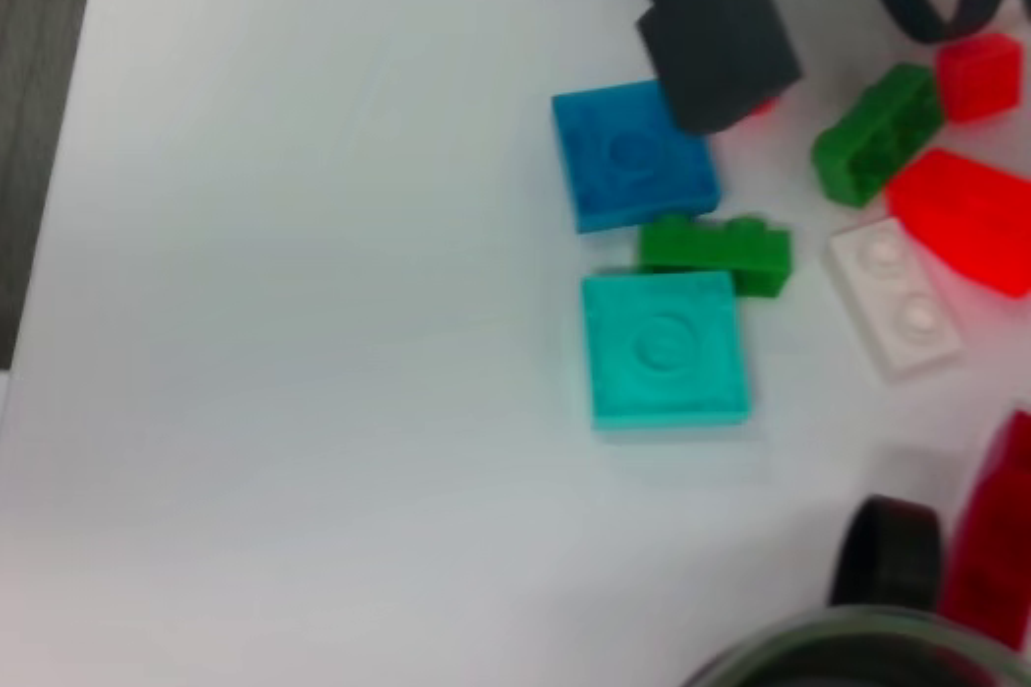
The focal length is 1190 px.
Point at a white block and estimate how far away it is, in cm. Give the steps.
Pixel: (894, 300)
Edges: (860, 227), (925, 368)
Size in pixels = sqrt((925 - 860)^2 + (368 - 227)^2) = 155 px
True size ≈ 3.3 cm
Depth = focal length * true size / size in pixels = 1190 * 3.3 / 155 = 25.3 cm
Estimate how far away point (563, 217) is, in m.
0.275
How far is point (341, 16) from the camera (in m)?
0.300
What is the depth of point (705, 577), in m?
0.243
